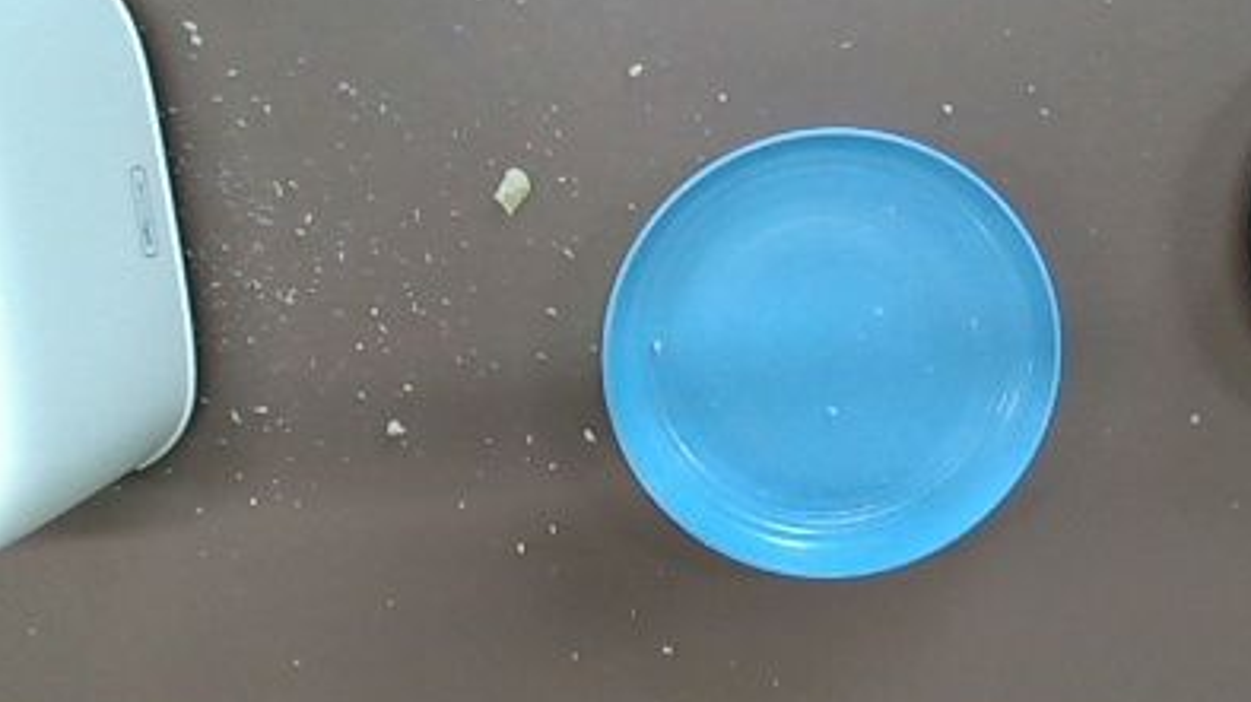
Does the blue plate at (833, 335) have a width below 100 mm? no
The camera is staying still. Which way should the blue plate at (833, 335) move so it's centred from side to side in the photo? left
